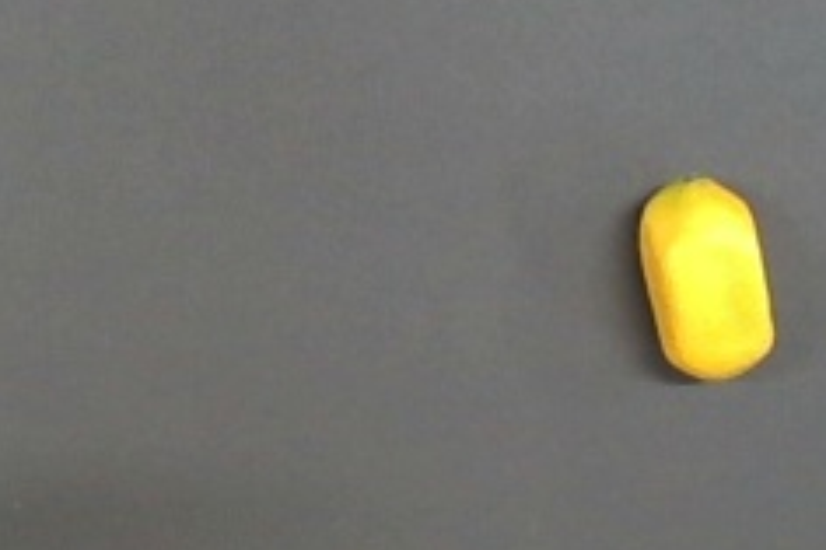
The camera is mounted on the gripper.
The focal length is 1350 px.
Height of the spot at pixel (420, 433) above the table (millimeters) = 0
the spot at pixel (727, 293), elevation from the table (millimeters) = 36
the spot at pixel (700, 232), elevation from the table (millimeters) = 33
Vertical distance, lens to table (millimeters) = 565
